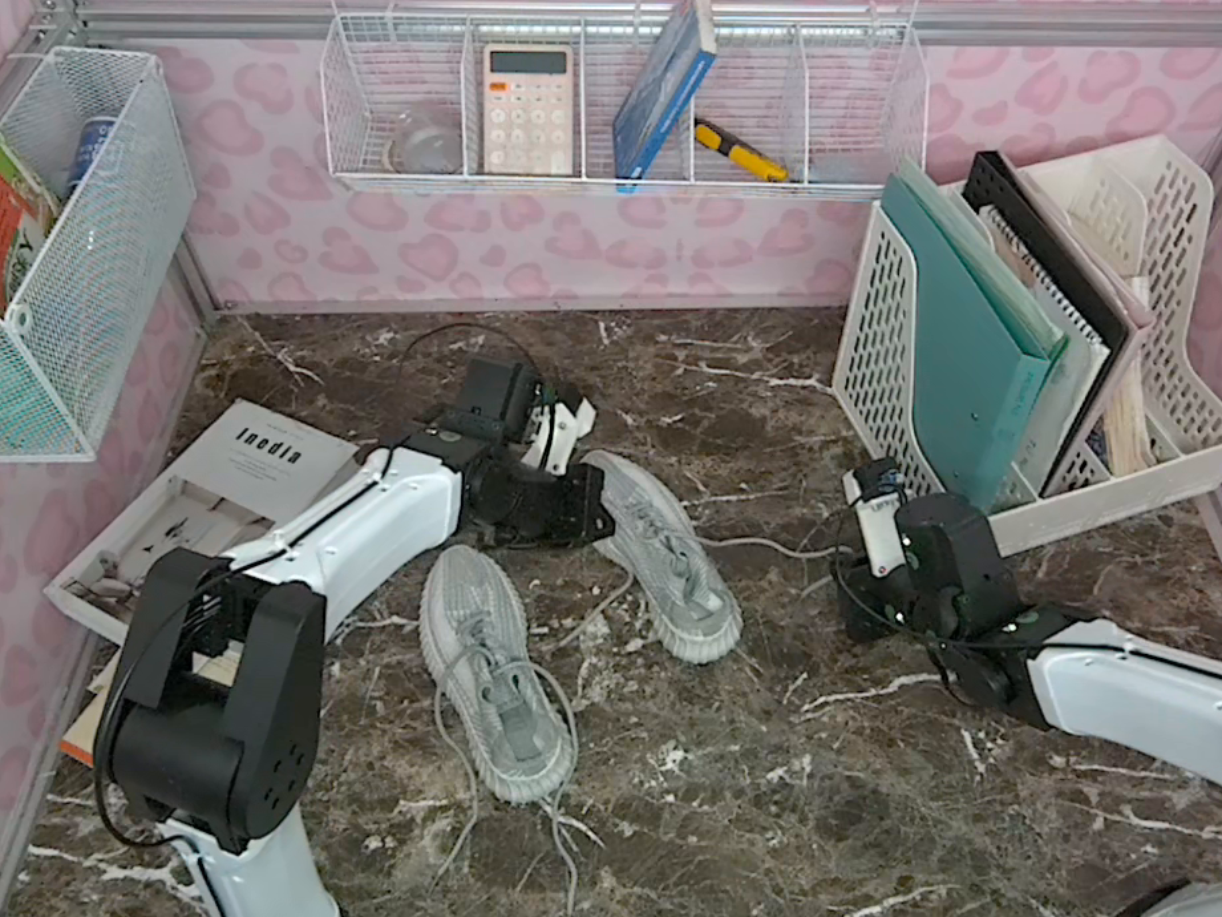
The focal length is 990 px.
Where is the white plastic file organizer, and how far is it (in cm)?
(1178, 424), 107.8 cm
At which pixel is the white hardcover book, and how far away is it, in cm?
(257, 460), 103.4 cm
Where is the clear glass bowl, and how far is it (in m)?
(423, 150), 0.958 m
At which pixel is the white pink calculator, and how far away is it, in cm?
(527, 92), 96.4 cm
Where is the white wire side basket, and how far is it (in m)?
(45, 380), 0.745 m
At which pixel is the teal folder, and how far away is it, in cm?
(990, 347), 78.5 cm
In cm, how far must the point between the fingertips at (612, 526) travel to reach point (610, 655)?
12.5
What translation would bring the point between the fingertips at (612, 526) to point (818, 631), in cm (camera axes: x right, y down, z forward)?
19.7, 10.5, 3.1
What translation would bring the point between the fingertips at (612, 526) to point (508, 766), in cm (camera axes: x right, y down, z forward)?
-8.6, 18.6, -9.4
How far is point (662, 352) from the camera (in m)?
1.191
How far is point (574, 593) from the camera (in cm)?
98.4
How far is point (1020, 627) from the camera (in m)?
0.683
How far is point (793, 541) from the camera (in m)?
1.019
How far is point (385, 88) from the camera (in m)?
1.010
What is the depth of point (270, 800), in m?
0.493
